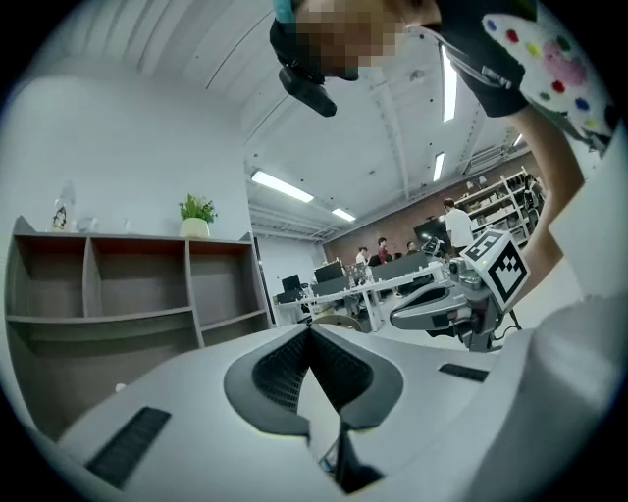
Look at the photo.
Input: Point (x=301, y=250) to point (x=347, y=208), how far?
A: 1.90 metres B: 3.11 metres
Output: A: 1.90 metres
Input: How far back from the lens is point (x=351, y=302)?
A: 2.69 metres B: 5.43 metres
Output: A: 2.69 metres
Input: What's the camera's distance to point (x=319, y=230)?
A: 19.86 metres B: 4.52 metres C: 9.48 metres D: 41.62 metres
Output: B: 4.52 metres
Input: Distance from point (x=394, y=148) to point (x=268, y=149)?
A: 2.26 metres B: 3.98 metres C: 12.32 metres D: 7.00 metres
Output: A: 2.26 metres
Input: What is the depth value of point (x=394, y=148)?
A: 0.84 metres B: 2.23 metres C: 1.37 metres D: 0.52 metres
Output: B: 2.23 metres
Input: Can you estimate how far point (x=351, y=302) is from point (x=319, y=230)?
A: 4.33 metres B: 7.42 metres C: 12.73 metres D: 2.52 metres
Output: D: 2.52 metres
